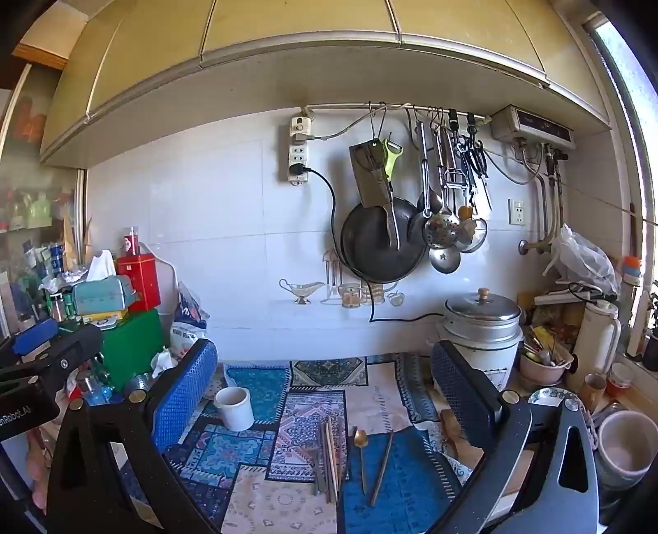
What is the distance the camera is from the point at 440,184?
1.875 feet

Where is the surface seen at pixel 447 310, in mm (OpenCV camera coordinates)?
(327, 101, 599)

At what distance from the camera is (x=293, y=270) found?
733 mm

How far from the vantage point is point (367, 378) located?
74.3 centimetres

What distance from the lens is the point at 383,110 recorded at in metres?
0.59

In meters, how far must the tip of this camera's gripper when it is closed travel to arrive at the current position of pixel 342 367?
0.69

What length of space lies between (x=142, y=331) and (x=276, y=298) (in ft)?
1.50

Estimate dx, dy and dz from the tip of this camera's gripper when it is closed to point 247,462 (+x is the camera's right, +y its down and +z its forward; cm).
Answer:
(-16.2, 38.0, 29.1)

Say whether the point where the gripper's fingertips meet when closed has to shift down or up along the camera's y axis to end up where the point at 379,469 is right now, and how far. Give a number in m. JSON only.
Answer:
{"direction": "down", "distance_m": 0.372}

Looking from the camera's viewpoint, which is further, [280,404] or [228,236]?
[228,236]

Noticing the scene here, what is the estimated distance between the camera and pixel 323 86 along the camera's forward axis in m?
0.52

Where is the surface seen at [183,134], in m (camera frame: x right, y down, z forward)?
(-0.464, -0.458, 0.669)

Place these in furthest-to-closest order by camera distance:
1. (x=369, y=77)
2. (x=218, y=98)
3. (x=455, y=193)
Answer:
(x=455, y=193), (x=218, y=98), (x=369, y=77)

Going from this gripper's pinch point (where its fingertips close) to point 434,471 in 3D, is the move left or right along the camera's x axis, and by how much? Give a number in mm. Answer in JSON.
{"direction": "right", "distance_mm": 226}

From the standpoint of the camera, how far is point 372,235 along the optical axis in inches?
24.50

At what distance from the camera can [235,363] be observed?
0.78 metres

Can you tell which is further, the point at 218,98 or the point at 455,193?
the point at 455,193

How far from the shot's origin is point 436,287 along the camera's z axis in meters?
0.72

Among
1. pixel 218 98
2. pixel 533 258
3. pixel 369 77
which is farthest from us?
pixel 533 258

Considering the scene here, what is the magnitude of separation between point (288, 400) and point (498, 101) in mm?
1052

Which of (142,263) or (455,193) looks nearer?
(455,193)

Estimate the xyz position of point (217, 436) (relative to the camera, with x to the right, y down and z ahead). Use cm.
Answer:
(-25.7, 40.8, 49.2)

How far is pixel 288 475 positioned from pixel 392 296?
21.96 inches

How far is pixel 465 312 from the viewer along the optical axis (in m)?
0.55

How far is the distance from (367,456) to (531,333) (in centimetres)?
63.5

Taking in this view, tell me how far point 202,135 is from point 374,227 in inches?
24.08

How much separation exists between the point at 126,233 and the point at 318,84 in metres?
0.77
